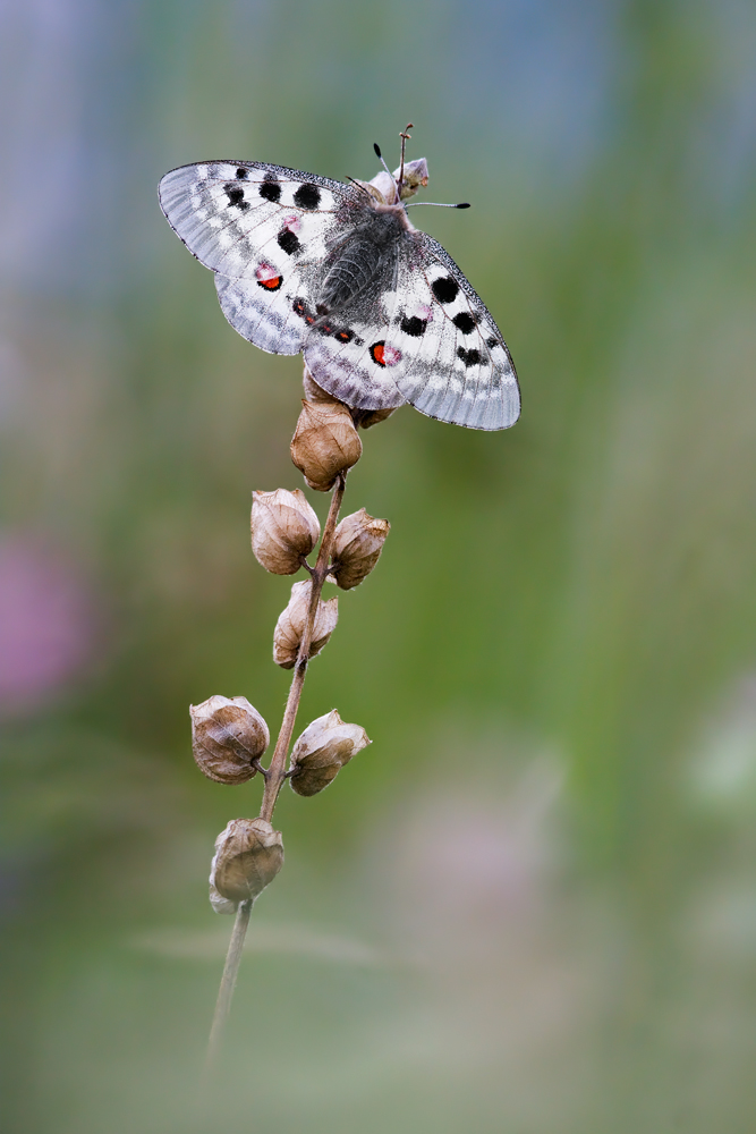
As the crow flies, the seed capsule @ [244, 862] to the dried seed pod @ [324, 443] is 7 centimetres.
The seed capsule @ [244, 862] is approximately 1 centimetre in width.
